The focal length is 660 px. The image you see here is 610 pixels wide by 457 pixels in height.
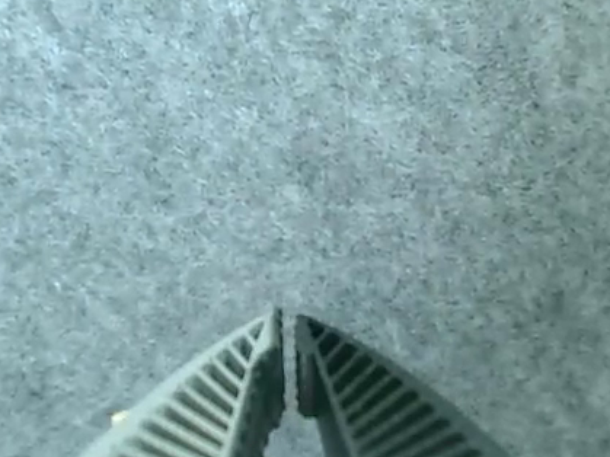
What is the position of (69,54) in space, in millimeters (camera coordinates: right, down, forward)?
(-54, -40, 153)

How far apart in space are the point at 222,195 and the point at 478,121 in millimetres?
67

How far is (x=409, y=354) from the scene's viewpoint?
0.165m

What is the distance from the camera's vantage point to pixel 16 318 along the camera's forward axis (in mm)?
155

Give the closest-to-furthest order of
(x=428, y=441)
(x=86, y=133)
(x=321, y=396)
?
(x=428, y=441), (x=321, y=396), (x=86, y=133)

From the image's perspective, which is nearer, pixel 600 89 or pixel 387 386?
pixel 387 386

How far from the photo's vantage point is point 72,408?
0.515ft

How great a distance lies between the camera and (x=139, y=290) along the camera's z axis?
0.516 feet

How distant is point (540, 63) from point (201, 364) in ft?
0.378

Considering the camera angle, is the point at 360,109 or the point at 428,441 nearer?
the point at 428,441

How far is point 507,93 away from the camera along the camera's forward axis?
0.166 metres

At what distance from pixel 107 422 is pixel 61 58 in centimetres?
8.5

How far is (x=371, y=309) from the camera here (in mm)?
164

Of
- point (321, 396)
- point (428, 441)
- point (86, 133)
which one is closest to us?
point (428, 441)

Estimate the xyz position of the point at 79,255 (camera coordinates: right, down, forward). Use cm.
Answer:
(-5.2, 0.6, 15.5)

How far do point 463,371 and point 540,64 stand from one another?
81mm

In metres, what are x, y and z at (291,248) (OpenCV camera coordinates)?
(-0.003, 0.005, 0.161)

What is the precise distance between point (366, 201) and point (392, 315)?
0.029 metres

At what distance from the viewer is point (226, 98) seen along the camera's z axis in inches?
6.21

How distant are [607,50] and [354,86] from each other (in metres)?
0.068

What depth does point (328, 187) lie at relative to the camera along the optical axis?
0.161 metres

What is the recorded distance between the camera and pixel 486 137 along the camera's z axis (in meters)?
0.165

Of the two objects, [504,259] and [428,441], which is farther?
[504,259]
